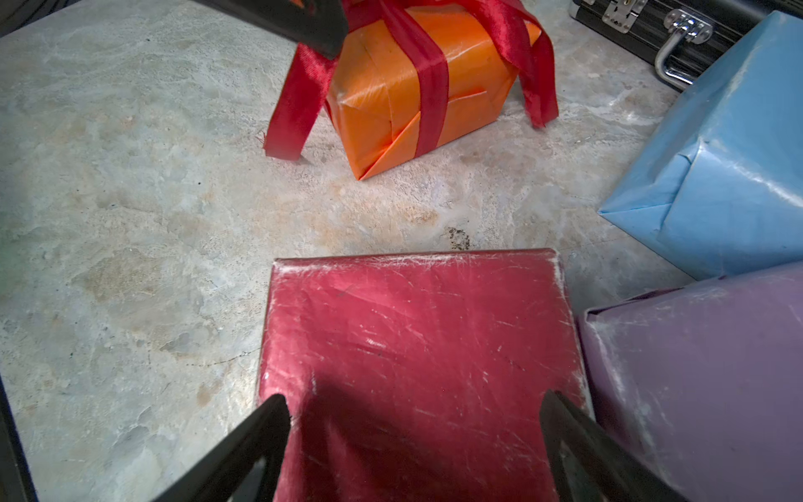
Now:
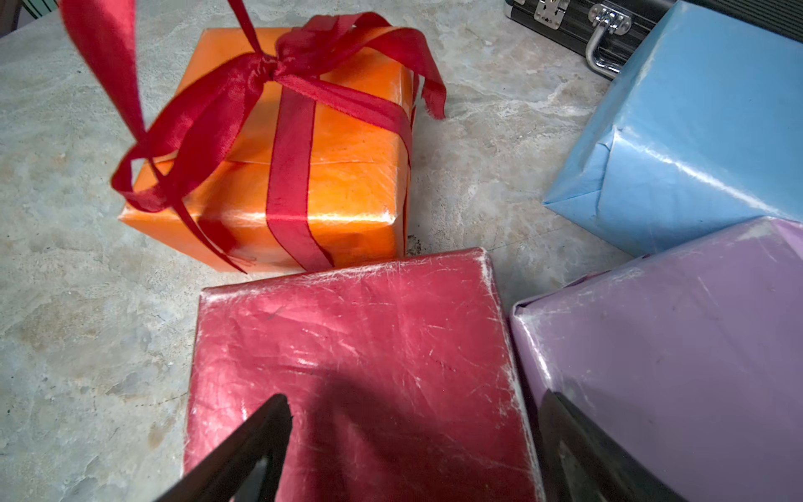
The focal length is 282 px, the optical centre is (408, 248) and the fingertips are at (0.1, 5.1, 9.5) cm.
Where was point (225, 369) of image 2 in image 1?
[296, 339]
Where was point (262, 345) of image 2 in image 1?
[332, 320]
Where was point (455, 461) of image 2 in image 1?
[521, 460]
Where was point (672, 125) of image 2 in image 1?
[765, 143]
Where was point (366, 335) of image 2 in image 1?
[434, 323]
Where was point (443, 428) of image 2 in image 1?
[510, 425]
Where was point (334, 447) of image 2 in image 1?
[399, 430]
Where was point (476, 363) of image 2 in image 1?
[546, 365]
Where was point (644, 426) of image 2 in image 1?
[725, 452]
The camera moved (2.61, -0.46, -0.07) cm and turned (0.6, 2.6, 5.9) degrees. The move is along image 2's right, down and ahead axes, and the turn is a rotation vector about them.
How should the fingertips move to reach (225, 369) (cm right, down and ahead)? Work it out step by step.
In image 1: (296, 339)
Lens distortion: small
Without the rotation = (296, 339) rotated by (-0.6, -2.6, -5.9) degrees = (291, 356)
Shift in x = 291 - 225 = 66 px
Pixels from centre = 291 - 408 = -117 px
Depth = (focal length × move right - pixels from centre × move ahead) / shift = (282 × 2.61 - (-117) × (-0.07)) / 66 = (736.02 - 8.19) / 66 = 727.83 / 66 = 11.0 cm
Right of the camera ≈ -7.2 cm
Down from the camera ≈ 4.4 cm
From the fingertips = (right, down, depth) - fingertips = (-7.2, 4.4, 11.0) - (0.1, 5.1, 9.5) = (-7.3, -0.7, 1.5) cm
Between the fingers? no
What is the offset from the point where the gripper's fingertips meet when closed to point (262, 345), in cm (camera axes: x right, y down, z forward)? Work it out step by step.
In image 1: (332, 320)
Lens distortion: small
Without the rotation = (332, 320) rotated by (-0.6, -2.6, -5.9) degrees = (326, 332)
Shift in x = 326 - 262 = 64 px
Pixels from centre = 326 - 408 = -82 px
Depth = (focal length × move right - pixels from centre × move ahead) / shift = (282 × 2.61 - (-82) × (-0.07)) / 64 = (736.02 - 5.74) / 64 = 730.28 / 64 = 11.4 cm
Right of the camera ≈ -5.9 cm
Down from the camera ≈ 3.7 cm
From the fingertips = (right, down, depth) - fingertips = (-5.9, 3.7, 11.4) - (0.1, 5.1, 9.5) = (-6.0, -1.4, 1.9) cm
Between the fingers? no
